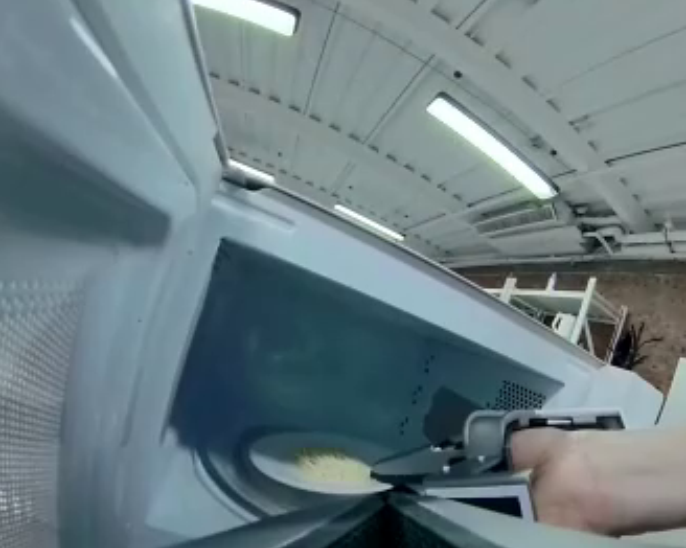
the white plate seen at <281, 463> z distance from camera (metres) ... 0.25
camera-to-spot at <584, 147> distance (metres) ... 2.08
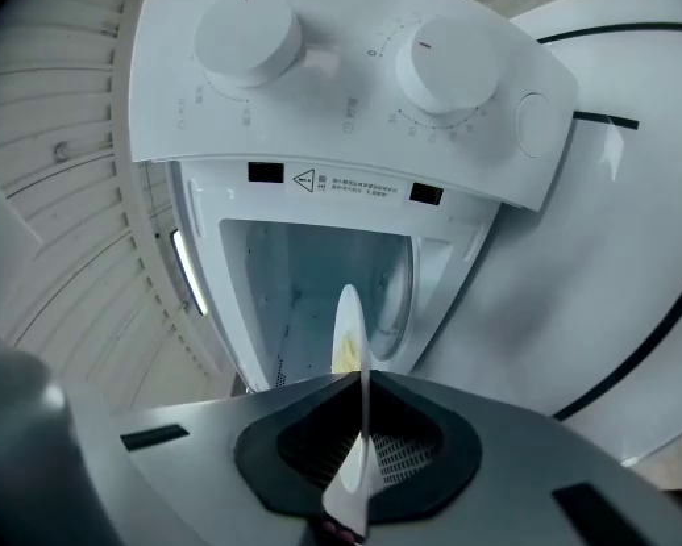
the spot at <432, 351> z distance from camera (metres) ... 0.21
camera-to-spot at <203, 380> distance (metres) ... 2.88
